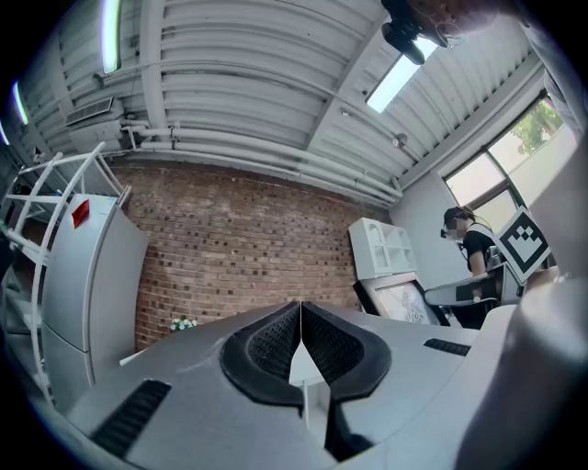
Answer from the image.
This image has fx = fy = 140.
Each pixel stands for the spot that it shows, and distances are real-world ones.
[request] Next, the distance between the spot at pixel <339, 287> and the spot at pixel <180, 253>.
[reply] Approximately 1.53 metres.
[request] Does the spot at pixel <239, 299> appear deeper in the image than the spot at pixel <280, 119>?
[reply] No.
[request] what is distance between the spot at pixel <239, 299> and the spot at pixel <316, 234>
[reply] Approximately 1.01 metres.
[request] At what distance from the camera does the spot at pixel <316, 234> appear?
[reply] Approximately 1.54 metres.
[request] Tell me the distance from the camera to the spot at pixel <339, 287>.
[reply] Approximately 1.38 metres.
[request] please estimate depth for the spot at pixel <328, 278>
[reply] Approximately 1.37 metres.
